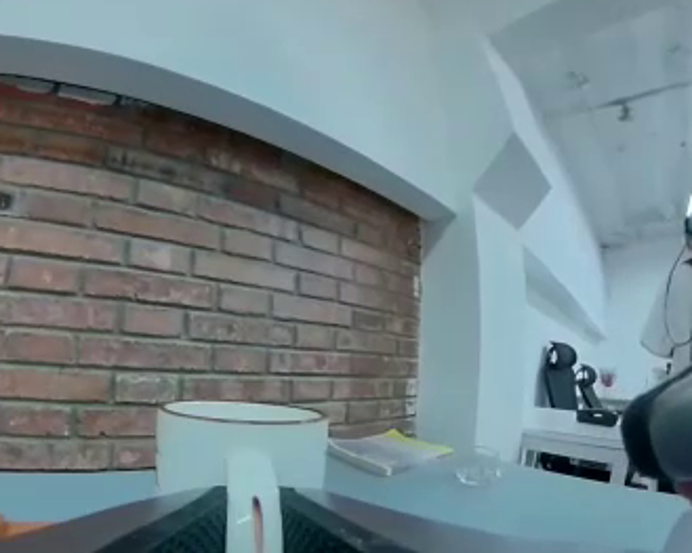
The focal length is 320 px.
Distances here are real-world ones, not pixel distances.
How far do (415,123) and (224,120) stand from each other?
0.553 meters

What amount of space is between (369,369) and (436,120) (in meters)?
0.774

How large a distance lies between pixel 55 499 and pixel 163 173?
1.868 feet

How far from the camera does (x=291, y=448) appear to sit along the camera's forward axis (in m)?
0.103

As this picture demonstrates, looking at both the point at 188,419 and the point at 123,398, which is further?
the point at 123,398

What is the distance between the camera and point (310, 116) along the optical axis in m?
0.621

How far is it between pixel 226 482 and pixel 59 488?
43.0 cm

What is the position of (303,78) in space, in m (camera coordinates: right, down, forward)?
(-0.065, -0.411, 0.632)

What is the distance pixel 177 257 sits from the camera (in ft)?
1.684

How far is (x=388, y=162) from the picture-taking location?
0.772 m

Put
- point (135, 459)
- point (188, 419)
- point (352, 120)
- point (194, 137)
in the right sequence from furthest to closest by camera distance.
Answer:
1. point (352, 120)
2. point (194, 137)
3. point (135, 459)
4. point (188, 419)

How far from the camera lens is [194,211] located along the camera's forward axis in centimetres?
55.3

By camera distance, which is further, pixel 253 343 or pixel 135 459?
pixel 253 343

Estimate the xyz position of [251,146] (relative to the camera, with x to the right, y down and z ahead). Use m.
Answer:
(-0.192, -0.293, 0.673)

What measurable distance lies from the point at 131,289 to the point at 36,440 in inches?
11.63

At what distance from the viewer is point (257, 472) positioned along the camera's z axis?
0.090 meters

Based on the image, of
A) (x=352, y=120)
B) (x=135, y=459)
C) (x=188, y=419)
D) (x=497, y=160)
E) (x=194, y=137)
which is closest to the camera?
(x=188, y=419)

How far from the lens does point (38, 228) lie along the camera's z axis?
1.152ft

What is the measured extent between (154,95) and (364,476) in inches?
31.11

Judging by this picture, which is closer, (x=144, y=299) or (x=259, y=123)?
(x=144, y=299)

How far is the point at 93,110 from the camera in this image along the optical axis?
0.443 meters

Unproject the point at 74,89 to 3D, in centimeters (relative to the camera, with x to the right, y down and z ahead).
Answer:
(-45.5, -37.9, 42.0)

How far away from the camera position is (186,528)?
60mm
